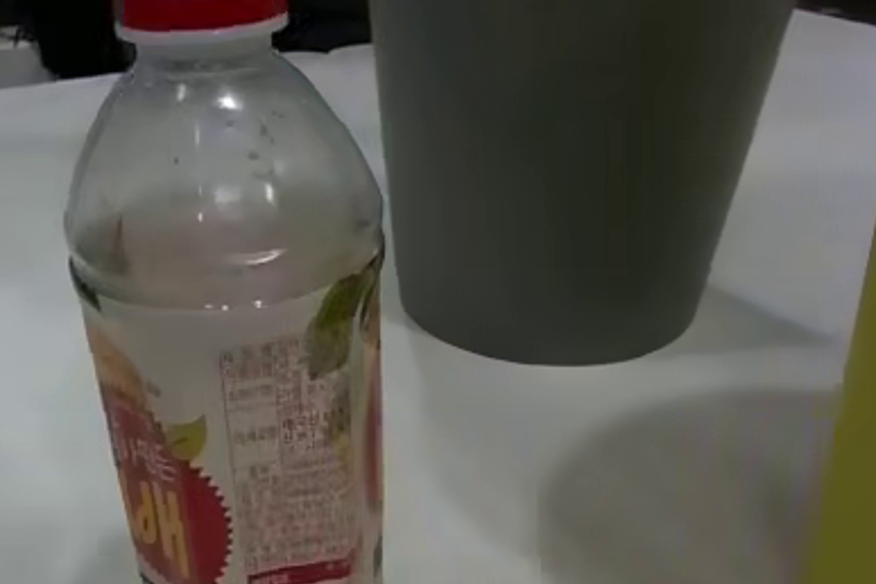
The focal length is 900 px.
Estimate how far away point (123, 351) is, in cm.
17.7
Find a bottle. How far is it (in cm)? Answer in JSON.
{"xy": [227, 259], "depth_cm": 16.5}
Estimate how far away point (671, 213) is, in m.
0.38
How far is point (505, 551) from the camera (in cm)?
31.7
